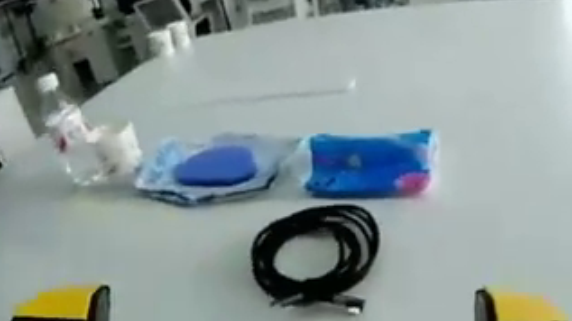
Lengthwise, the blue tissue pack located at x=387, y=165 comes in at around 13.1cm.
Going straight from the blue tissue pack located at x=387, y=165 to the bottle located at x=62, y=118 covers 44.2cm.
